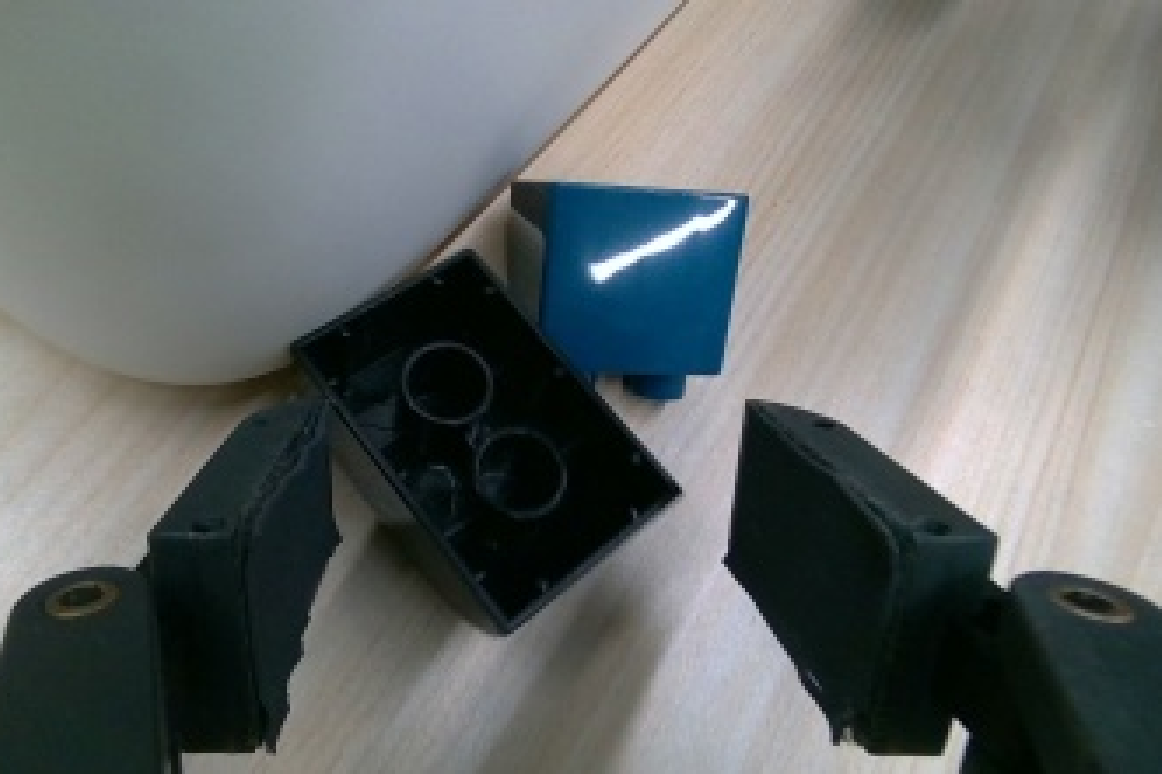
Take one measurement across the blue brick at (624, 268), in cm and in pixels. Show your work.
Physical size ≈ 2.9 cm
Opposite edges: (616, 377), (630, 188)
Apparent size = sqrt((630 - 616)^2 + (377 - 188)^2) = 190 px
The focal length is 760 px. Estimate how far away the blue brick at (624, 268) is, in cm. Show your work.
Distance = focal length * physical size / apparent size = 760 * 2.9 / 190 = 11.6 cm
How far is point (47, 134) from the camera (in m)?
0.07
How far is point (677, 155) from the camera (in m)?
0.16
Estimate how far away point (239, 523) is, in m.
0.07
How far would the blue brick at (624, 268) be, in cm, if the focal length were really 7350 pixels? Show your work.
Distance = focal length * physical size / apparent size = 7350 * 2.9 / 190 = 112.2 cm
